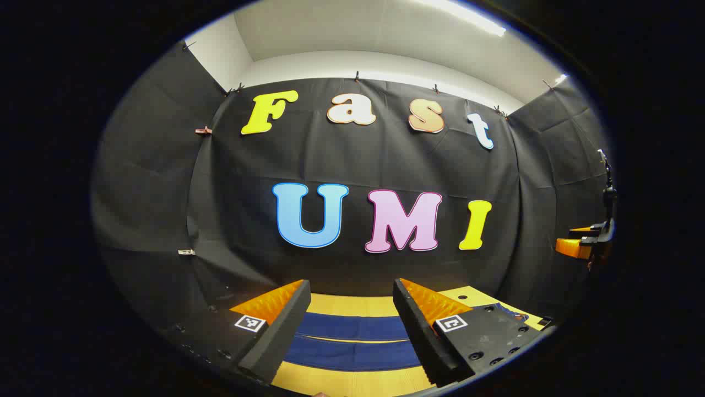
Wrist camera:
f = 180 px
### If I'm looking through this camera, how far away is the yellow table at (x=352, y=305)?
Roughly 72.4 centimeters from the viewpoint.

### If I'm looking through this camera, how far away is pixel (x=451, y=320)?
Roughly 6.0 centimeters from the viewpoint.

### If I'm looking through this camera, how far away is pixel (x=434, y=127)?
Roughly 75.3 centimeters from the viewpoint.

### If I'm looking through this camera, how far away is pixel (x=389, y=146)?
Roughly 74.2 centimeters from the viewpoint.

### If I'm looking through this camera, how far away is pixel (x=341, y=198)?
Roughly 72.7 centimeters from the viewpoint.

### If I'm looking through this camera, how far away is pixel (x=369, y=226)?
Roughly 73.5 centimeters from the viewpoint.

